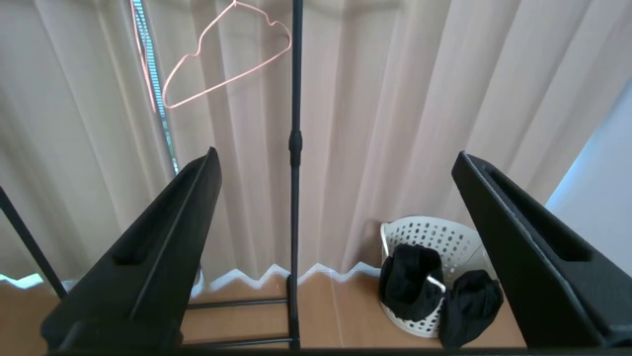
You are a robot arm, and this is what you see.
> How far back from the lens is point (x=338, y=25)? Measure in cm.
85.0 centimetres
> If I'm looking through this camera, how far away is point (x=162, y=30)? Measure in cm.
77.0 centimetres
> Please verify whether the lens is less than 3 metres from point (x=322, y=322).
Yes
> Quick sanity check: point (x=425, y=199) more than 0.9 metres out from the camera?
Yes
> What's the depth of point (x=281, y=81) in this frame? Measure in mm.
912 millimetres
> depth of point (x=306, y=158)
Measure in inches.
41.3 inches
